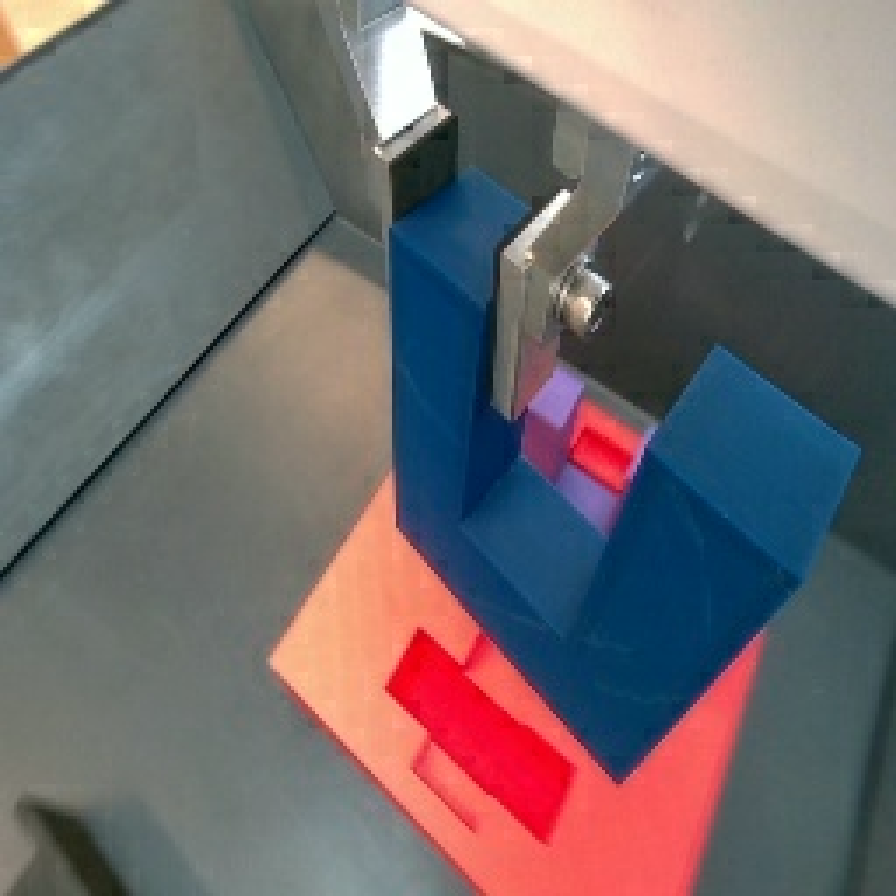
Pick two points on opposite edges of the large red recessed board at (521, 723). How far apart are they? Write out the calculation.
Actual size ≈ 23.8 cm
Opposite edges: (294, 624), (711, 806)
Apparent size = √((711 − 294)² + (806 − 624)²) = 455 px
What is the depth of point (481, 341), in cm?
12.5
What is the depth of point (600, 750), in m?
0.172
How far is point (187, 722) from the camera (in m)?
0.354
